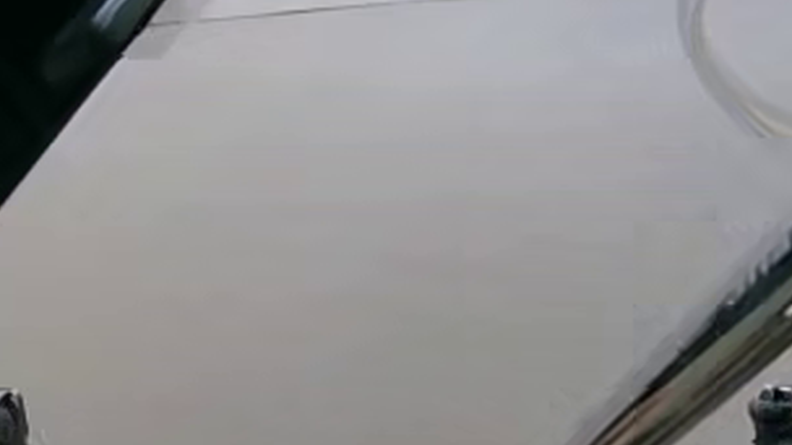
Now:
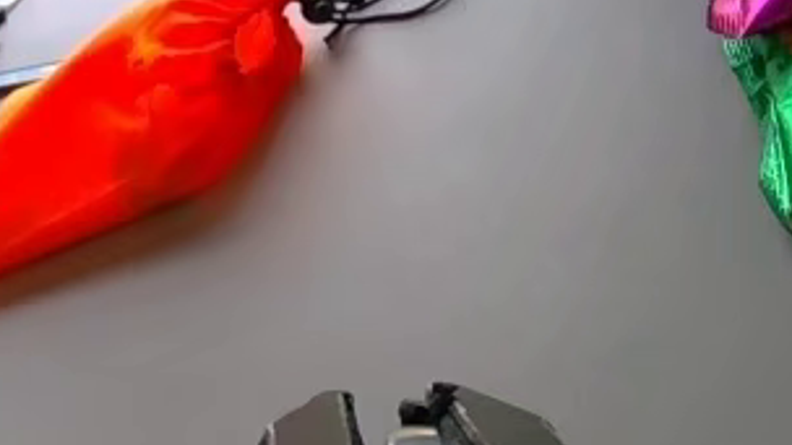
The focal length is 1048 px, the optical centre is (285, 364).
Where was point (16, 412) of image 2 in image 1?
out of view
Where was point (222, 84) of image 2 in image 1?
out of view
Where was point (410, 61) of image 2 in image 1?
out of view
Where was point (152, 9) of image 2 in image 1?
out of view
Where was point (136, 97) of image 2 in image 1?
out of view
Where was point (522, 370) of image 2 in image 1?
out of view
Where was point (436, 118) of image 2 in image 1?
out of view
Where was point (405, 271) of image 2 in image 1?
out of view
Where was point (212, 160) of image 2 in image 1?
out of view
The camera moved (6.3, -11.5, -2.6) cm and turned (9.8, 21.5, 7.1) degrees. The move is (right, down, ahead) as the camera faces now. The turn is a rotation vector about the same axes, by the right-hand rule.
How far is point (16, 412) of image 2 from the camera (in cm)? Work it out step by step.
In image 1: out of view, so can't triangulate
Estimated depth ~ 42.3 cm
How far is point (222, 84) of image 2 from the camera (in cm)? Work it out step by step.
In image 1: out of view, so can't triangulate
Estimated depth ~ 43.8 cm
